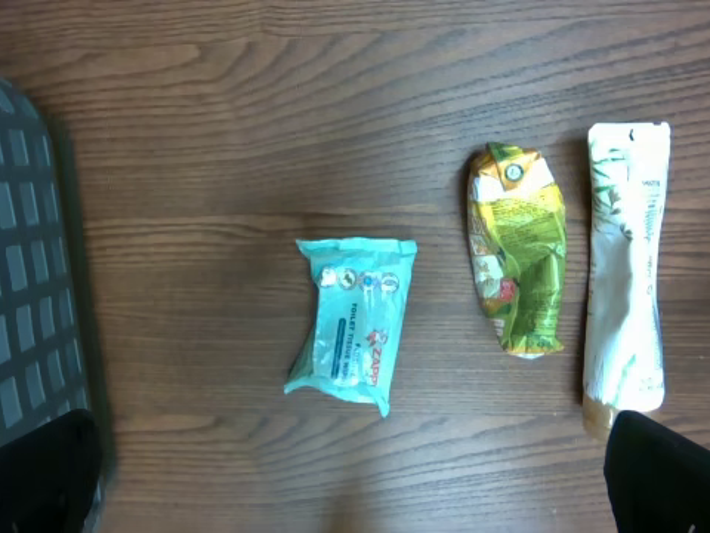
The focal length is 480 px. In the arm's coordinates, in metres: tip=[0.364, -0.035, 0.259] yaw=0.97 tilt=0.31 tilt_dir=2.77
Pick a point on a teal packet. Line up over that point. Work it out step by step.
Teal packet: at (361, 267)
Where the gripper would land: (368, 262)
Offset right in the image: about -0.004 m
Offset up in the image: about -0.004 m
Image right, in the arm's axes = (cos(yaw), sin(yaw)) = (cos(0.97), sin(0.97)) = (0.565, 0.825)
Image up, in the arm's axes = (-sin(yaw), cos(yaw)) = (-0.825, 0.565)
Move = offset right * image right + offset up * image up = -0.004 * (0.565, 0.825) + (-0.004) * (-0.825, 0.565) = (0.001, -0.006) m
New position = tip + move = (0.364, -0.035) + (0.001, -0.006) = (0.365, -0.041) m
Length of the move = sqrt(0.001^2 + (-0.006)^2) = 0.006 m
Lined up before the move (within 0.02 m)? 0.006 < 0.02, so yes
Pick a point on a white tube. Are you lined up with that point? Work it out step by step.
White tube: at (624, 376)
Where the gripper would land: (368, 262)
Offset right in the image: about 0.169 m
Offset up in the image: about -0.067 m
Image right, in the arm's axes = (cos(yaw), sin(yaw)) = (cos(0.97), sin(0.97)) = (0.565, 0.825)
Image up, in the arm's axes = (-sin(yaw), cos(yaw)) = (-0.825, 0.565)
Move = offset right * image right + offset up * image up = 0.169 * (0.565, 0.825) + (-0.067) * (-0.825, 0.565) = (0.151, 0.102) m
New position = tip + move = (0.364, -0.035) + (0.151, 0.102) = (0.515, 0.067) m
Length of the move = sqrt(0.151^2 + 0.102^2) = 0.182 m
Lined up (within 0.02 m)? 0.182 >= 0.02, so no
